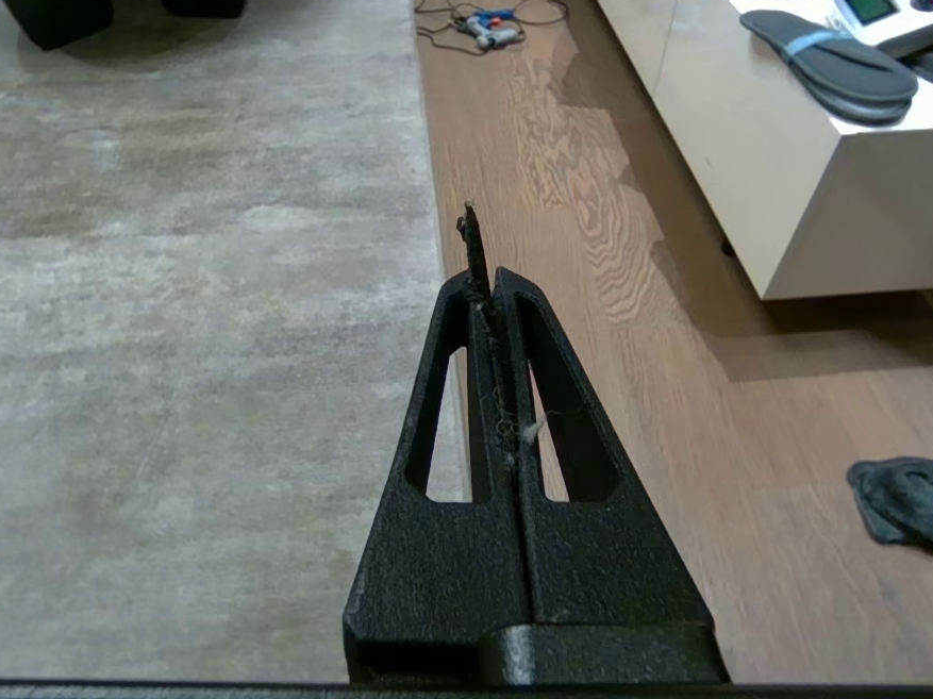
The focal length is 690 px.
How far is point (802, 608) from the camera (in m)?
0.837
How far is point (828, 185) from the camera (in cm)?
86.7
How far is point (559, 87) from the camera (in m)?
1.637
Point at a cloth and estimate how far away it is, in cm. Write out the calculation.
Position in the image: (913, 509)
Edge pixels: (914, 546), (932, 459)
Span in pixels = sqrt((932 - 914)**2 + (546 - 459)**2) = 89 px
Actual span ~ 11.8 cm
Depth = focal length * actual span / span in pixels = 690 * 11.8 / 89 = 91.5 cm
